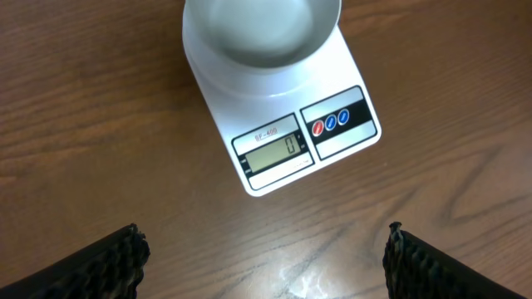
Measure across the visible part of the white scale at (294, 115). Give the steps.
Physical span ≈ 15.0 cm
Edges: (210, 110), (348, 50)
Span in pixels = √((348 − 210)² + (110 − 50)²) = 150 px
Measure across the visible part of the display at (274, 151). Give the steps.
Physical span ≈ 5.2 cm
Edges: (248, 164), (297, 142)
Span in pixels = √((297 − 248)² + (164 − 142)²) = 54 px
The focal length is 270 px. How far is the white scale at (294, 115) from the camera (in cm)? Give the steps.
Distance from the camera = focal length × physical span / span in pixels = 270 × 15.0 / 150 = 27.0 cm
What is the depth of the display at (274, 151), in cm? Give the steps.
Distance from the camera = focal length × physical span / span in pixels = 270 × 5.2 / 54 = 26.0 cm
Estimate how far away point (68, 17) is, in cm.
27.3
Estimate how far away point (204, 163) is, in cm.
27.4
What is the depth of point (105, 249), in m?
0.078
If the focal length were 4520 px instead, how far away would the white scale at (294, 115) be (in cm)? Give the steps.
Distance from the camera = focal length × physical span / span in pixels = 4520 × 15.0 / 150 = 452.0 cm
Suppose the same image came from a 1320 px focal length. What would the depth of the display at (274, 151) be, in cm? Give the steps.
Distance from the camera = focal length × physical span / span in pixels = 1320 × 5.2 / 54 = 127.1 cm
